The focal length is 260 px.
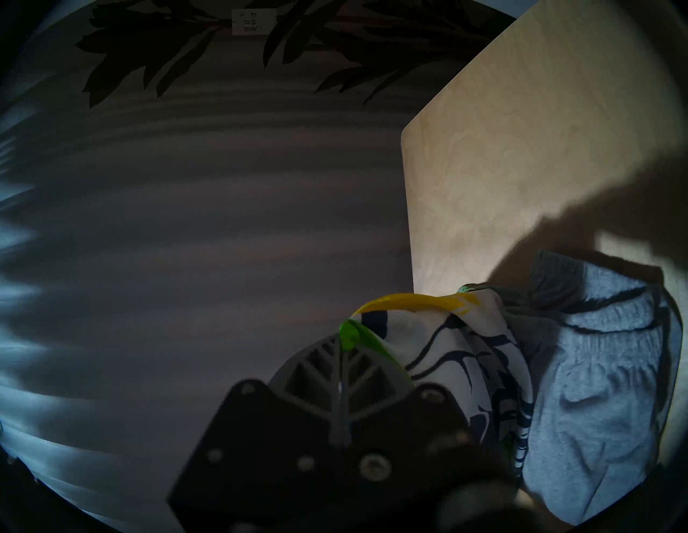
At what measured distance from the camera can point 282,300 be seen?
878 millimetres

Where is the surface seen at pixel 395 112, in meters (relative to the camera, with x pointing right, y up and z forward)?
(0.212, 0.589, 0.963)

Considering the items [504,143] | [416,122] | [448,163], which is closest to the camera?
[504,143]

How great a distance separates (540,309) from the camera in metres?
0.189

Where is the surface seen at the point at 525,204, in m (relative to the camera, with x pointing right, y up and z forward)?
(0.170, 0.056, 0.223)

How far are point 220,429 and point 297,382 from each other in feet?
0.105

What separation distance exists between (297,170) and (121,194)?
601 mm

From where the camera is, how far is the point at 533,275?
0.205 metres

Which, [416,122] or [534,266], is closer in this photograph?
[534,266]

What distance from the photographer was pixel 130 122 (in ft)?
2.540

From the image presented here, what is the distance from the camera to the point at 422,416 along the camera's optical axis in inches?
2.54

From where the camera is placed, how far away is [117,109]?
761 millimetres

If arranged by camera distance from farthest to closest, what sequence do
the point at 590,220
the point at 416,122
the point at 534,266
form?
the point at 416,122 > the point at 534,266 > the point at 590,220

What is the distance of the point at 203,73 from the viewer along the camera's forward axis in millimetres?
825

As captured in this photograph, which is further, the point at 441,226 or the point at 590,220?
the point at 441,226

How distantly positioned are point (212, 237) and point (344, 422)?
2.900ft

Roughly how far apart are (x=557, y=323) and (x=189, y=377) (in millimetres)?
994

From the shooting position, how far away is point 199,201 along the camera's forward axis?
82.6 centimetres

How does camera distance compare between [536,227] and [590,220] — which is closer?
[590,220]

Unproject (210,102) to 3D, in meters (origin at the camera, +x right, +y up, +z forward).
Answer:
(-0.454, 0.568, 0.833)

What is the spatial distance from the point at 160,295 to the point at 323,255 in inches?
21.84

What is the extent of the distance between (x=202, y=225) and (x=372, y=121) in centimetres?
71.2

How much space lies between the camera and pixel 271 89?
0.875 meters
